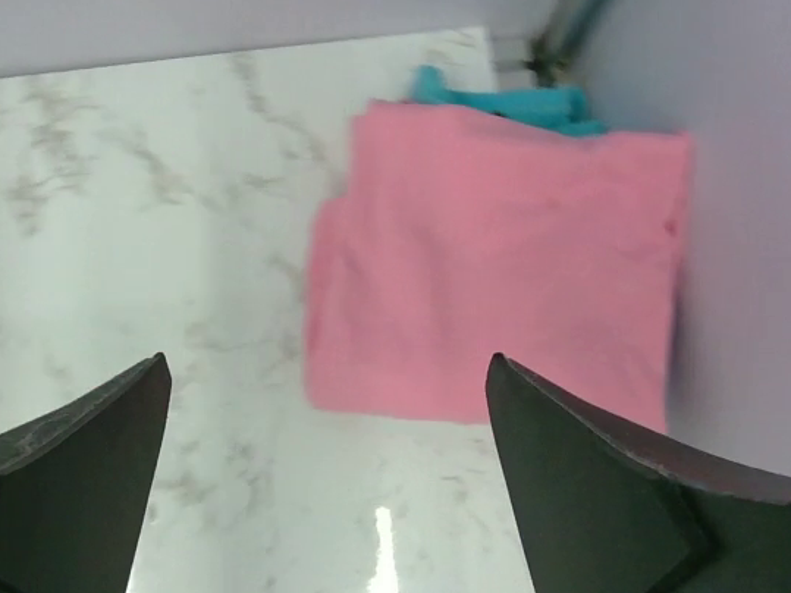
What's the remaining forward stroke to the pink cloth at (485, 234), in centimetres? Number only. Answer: 17.9
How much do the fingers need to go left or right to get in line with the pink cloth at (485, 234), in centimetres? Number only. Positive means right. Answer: +9.8
